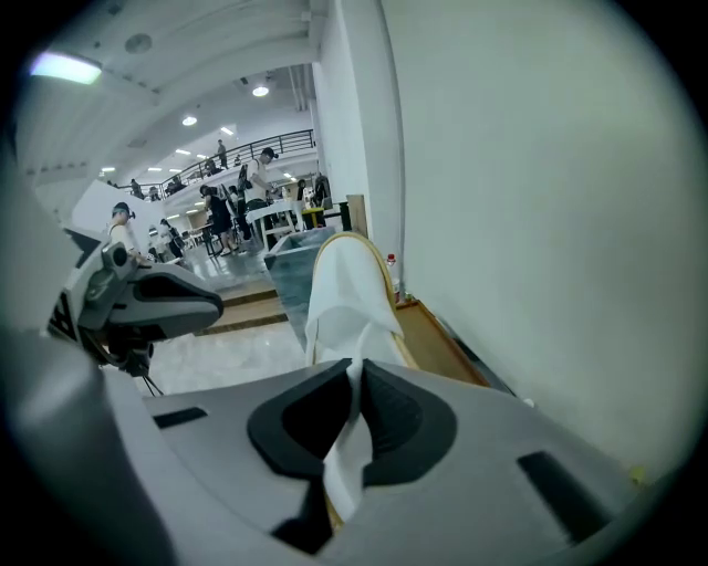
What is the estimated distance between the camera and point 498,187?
0.984ft

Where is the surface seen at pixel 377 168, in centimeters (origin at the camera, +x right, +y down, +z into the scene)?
(10.2, -48.2, 66.3)

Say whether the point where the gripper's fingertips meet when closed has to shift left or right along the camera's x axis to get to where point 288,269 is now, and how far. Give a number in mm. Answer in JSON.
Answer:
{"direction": "left", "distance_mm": 329}

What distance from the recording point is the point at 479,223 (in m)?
0.39

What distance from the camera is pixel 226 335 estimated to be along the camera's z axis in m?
1.45

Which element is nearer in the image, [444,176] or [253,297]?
[444,176]

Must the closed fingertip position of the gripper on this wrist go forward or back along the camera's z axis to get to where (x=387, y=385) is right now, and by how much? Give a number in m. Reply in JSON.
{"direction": "back", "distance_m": 0.031}

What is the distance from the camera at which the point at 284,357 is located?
1.19m

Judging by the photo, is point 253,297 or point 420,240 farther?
point 253,297

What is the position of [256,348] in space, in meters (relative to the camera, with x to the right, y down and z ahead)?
(-0.883, 0.652, 1.283)

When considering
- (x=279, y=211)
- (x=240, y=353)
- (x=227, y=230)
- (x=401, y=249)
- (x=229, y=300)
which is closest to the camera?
(x=401, y=249)

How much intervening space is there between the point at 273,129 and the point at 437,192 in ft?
24.16

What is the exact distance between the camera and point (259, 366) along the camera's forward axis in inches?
44.06

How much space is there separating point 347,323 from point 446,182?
0.57 m

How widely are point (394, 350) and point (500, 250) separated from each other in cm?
43.0

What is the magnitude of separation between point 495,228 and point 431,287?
15.24 inches

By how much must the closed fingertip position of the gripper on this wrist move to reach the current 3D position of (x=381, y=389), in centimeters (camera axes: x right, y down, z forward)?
(2.1, 1.0, -2.6)

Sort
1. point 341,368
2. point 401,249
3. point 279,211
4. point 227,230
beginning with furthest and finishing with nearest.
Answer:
point 227,230
point 279,211
point 401,249
point 341,368

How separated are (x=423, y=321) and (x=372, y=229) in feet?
1.66

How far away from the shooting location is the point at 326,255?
0.644ft

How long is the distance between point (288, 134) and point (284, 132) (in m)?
0.17

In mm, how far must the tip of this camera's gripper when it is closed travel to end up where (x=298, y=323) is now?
951

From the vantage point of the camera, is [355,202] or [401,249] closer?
[401,249]

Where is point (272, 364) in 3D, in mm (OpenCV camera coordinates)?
(-648, 697, 1138)

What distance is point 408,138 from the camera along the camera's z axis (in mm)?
561

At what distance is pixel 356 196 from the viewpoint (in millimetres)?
924

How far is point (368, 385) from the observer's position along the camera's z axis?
3.64 inches
